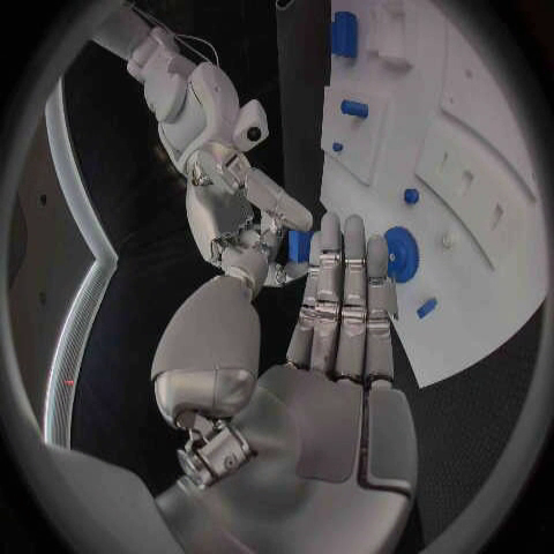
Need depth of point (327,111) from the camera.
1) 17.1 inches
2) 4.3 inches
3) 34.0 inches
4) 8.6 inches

4)

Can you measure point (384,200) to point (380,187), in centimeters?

1.6 centimeters.

